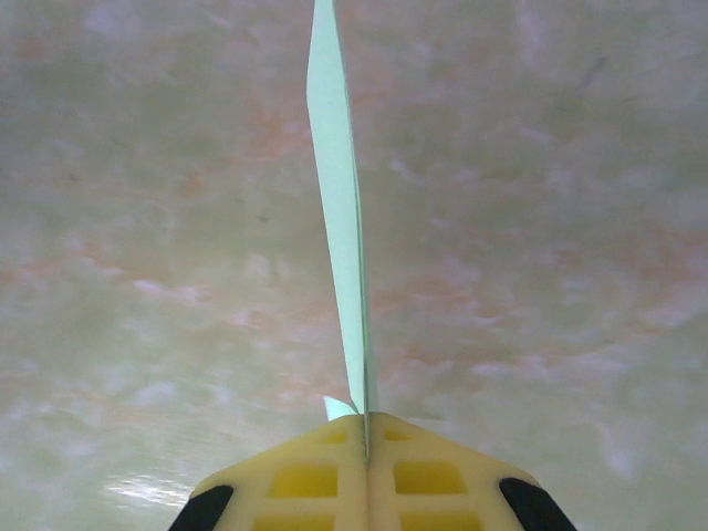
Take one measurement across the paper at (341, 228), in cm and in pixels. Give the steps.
Actual span ~ 1.8 cm
Edge pixels: (326, 230), (360, 226)
Apparent span = sqrt((360 - 326)**2 + (230 - 226)**2) = 34 px
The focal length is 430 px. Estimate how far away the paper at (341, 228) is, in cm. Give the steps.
Distance from the camera = focal length * actual span / apparent span = 430 * 1.8 / 34 = 22.8 cm
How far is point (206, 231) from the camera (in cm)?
22.3
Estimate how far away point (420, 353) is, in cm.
21.3
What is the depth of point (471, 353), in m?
0.212
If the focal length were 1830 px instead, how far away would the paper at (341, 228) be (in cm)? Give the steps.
Distance from the camera = focal length * actual span / apparent span = 1830 * 1.8 / 34 = 96.9 cm
